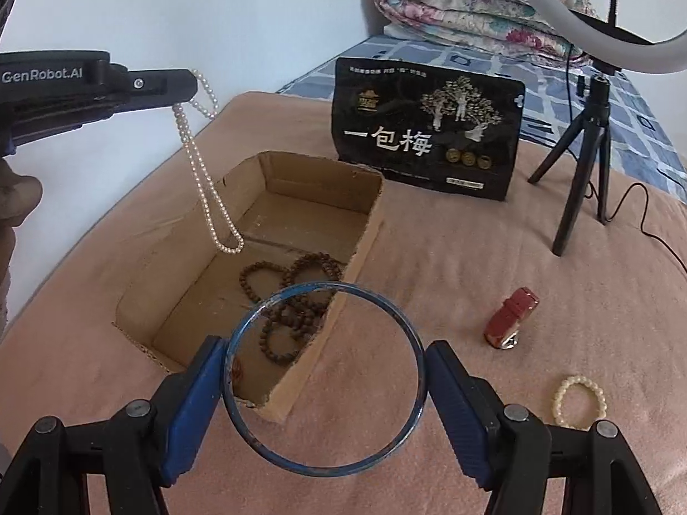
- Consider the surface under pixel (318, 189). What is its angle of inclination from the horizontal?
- 80°.
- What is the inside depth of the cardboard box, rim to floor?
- 56 millimeters.
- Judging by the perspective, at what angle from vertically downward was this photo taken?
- 40°.
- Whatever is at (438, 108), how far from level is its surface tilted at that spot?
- 80°.
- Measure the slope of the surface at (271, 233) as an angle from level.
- 2°.
